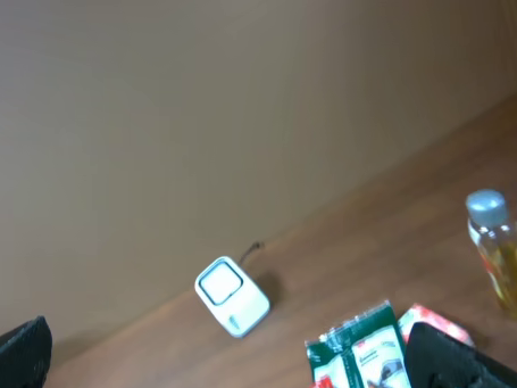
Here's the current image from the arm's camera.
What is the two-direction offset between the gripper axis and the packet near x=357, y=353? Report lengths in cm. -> 16.5 cm right; 30.2 cm down.
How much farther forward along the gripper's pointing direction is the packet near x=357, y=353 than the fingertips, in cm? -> 28.1 cm.
